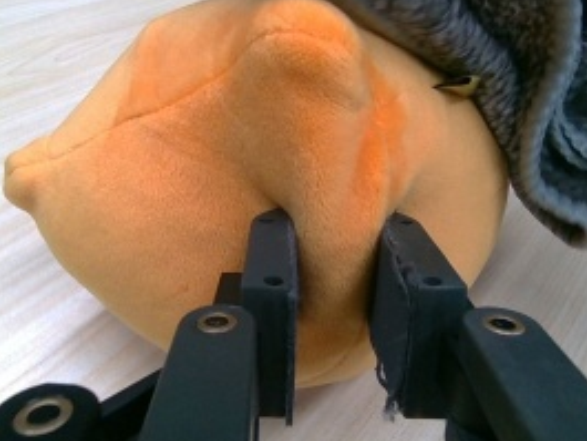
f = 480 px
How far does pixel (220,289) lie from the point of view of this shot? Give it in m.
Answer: Around 0.090 m.
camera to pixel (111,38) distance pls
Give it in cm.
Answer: Around 29.4 cm.
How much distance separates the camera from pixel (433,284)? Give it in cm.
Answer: Around 7.8 cm.
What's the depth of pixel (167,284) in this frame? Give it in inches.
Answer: Around 4.3 in.
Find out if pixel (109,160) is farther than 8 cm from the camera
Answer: Yes.
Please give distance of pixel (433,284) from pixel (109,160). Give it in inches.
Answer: Around 2.9 in.
